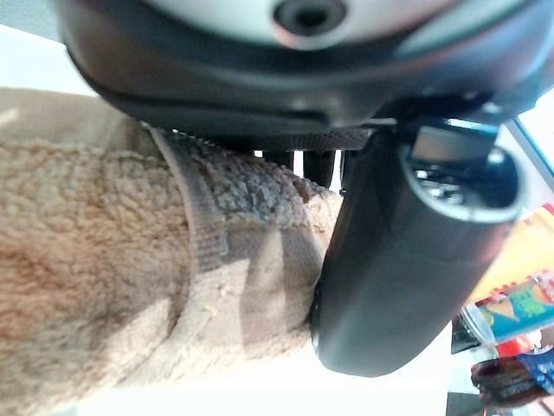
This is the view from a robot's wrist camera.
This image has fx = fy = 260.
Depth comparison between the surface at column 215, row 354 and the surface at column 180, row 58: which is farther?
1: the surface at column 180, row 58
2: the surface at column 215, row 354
2
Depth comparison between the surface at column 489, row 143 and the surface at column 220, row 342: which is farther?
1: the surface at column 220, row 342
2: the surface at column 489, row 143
1
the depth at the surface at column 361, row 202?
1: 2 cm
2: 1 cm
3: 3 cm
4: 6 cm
4
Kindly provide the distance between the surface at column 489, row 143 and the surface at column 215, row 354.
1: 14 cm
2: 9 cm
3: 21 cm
2
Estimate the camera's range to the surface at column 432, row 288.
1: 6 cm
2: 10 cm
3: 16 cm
1
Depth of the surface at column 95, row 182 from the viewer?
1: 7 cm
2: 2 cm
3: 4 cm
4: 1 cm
1
